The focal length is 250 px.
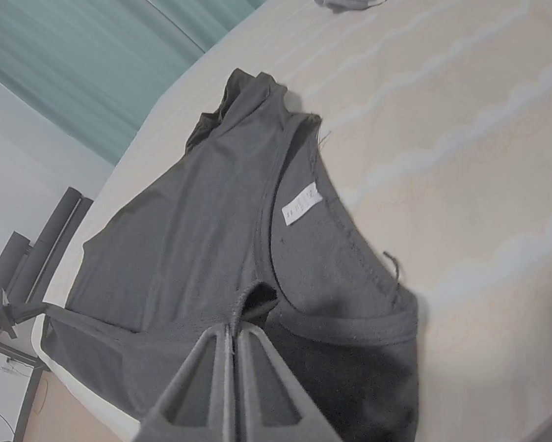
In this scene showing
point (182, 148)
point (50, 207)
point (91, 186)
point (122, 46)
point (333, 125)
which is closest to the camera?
point (333, 125)

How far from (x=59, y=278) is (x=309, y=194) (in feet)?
2.781

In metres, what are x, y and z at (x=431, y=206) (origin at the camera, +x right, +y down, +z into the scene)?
(0.084, -0.007, 0.129)

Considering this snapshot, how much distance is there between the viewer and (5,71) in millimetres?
1164

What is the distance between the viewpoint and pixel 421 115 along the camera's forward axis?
0.158 meters

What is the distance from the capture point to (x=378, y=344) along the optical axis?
108 millimetres

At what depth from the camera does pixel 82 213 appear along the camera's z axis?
191.4cm

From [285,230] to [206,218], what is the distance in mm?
102

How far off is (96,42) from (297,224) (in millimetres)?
2109

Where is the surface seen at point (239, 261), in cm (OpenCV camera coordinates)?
(-2.8, 3.1, 19.3)

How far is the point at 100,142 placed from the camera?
2066mm

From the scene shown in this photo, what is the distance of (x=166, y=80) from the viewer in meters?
1.596

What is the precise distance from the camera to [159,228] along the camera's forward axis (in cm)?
31.2

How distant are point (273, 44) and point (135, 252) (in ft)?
1.497

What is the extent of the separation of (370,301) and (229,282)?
0.105m

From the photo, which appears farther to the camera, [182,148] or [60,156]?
[60,156]

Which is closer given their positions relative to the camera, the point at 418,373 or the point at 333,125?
the point at 418,373

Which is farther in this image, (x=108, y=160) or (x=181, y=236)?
(x=108, y=160)

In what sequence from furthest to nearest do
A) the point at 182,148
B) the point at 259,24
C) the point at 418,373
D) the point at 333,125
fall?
the point at 259,24
the point at 182,148
the point at 333,125
the point at 418,373

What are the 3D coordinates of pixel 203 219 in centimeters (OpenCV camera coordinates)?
(-7.4, -0.1, 25.3)

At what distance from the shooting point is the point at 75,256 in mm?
598

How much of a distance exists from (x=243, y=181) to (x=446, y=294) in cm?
18.5

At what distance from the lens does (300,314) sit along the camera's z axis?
5.33 inches
